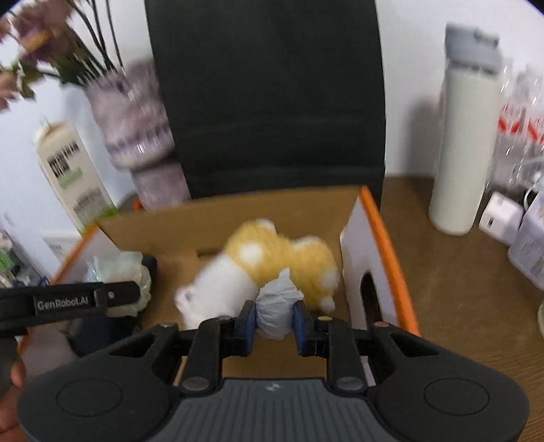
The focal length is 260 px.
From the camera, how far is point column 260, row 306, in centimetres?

About 12.9 cm.

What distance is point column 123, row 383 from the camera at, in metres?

About 0.047 m.

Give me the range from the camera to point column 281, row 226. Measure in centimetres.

About 27.0 cm.

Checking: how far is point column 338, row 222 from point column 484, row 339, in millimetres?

About 188 mm.

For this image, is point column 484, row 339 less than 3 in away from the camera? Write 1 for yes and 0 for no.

0

